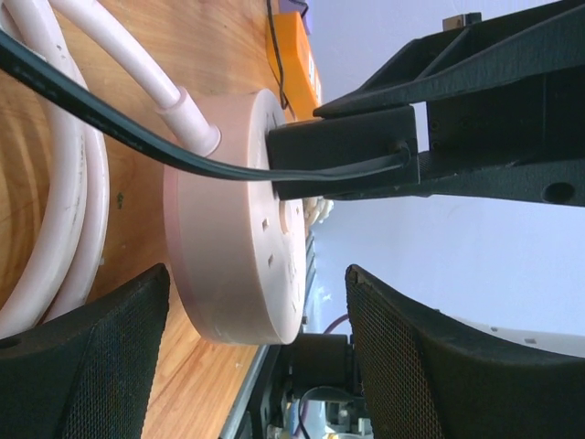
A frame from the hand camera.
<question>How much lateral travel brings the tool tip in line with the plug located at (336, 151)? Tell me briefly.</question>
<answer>Around 28 millimeters right.</answer>
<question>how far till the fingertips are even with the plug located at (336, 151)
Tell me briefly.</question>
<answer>That'd be 24 millimeters.</answer>
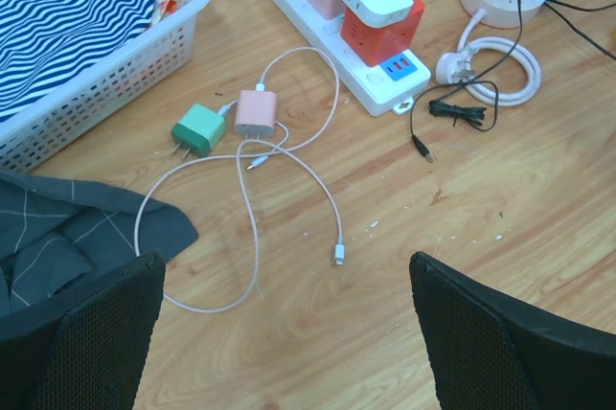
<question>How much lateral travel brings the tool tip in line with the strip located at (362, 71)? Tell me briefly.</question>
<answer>Around 79 millimeters right.</answer>
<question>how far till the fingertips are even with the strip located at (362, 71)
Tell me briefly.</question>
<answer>That'd be 323 millimeters.</answer>
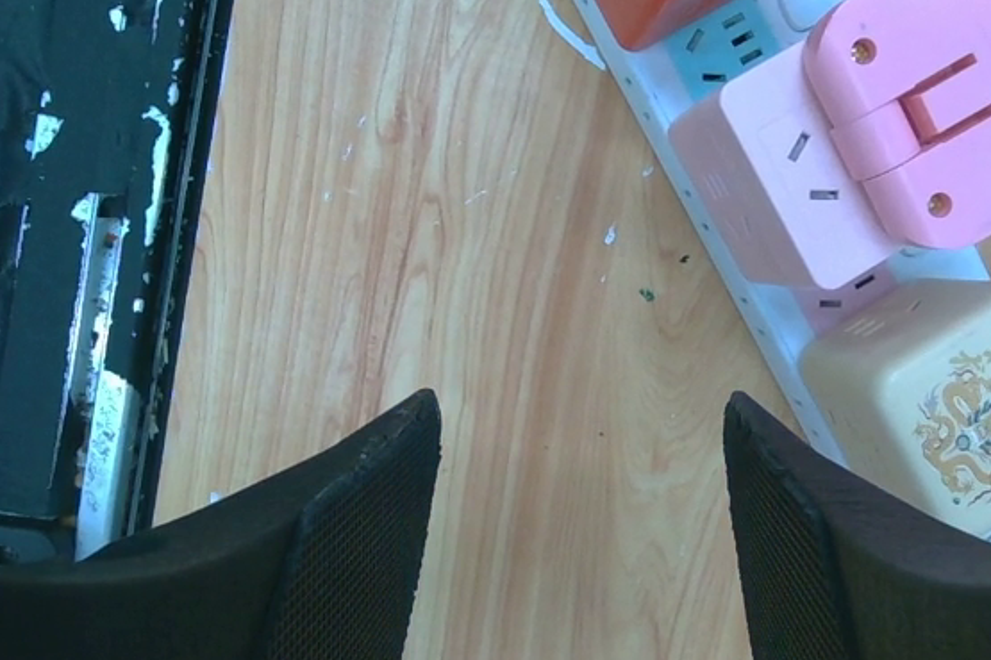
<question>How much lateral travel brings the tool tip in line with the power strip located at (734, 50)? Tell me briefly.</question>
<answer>Around 45 millimeters right.</answer>
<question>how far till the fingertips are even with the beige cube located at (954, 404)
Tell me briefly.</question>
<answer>That'd be 31 millimeters.</answer>
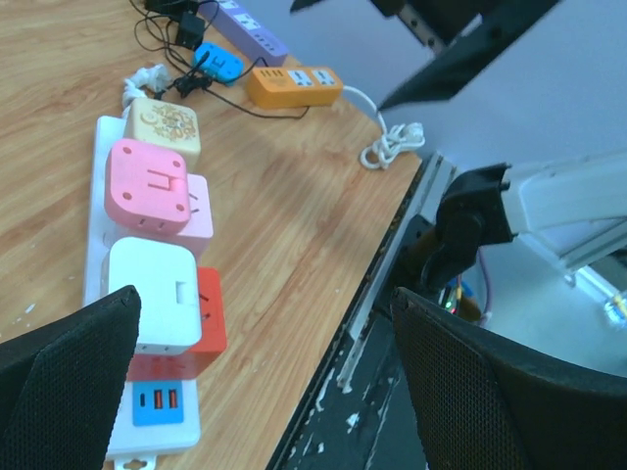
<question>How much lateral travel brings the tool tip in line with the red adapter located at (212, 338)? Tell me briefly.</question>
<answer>Around 32 millimeters left.</answer>
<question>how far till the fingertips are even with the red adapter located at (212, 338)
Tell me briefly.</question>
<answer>That'd be 38 millimeters.</answer>
